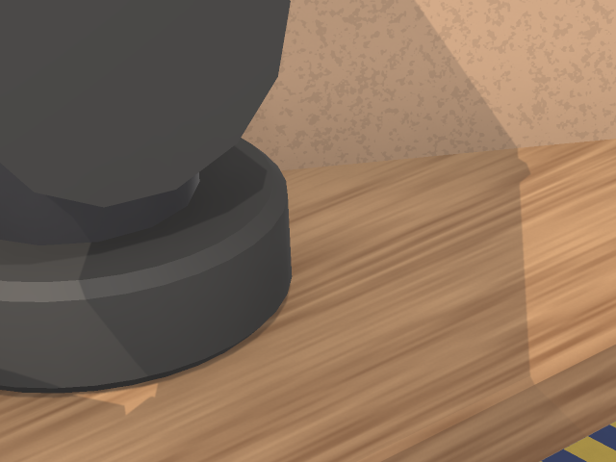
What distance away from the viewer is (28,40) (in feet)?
1.775

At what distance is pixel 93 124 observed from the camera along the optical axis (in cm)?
56.0

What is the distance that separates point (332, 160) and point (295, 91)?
0.029 metres

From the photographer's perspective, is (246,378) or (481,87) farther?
(481,87)

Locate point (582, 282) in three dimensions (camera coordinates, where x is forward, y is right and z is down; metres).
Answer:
(0.633, 0.083, 0.015)

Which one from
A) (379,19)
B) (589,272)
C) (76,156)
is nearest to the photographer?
(76,156)

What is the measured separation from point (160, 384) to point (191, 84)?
0.281 ft

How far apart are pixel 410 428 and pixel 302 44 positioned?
0.585 feet

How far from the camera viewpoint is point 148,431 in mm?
567

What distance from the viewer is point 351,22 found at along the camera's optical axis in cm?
69.5

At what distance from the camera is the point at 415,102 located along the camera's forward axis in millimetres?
711

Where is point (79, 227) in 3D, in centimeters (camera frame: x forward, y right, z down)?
(59.0, -6.4, -0.1)

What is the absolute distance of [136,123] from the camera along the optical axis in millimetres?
566

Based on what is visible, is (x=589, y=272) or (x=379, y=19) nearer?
(x=589, y=272)

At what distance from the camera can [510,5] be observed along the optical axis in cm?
70.0

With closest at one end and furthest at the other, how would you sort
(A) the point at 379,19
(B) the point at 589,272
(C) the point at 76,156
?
(C) the point at 76,156 < (B) the point at 589,272 < (A) the point at 379,19

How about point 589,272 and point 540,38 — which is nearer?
point 589,272

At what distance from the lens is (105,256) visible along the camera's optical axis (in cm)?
58.4

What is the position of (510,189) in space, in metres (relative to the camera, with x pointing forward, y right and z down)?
(0.694, 0.067, -0.014)

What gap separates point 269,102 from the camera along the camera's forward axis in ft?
2.308

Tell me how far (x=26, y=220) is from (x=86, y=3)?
0.075 metres

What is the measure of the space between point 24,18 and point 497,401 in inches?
6.48
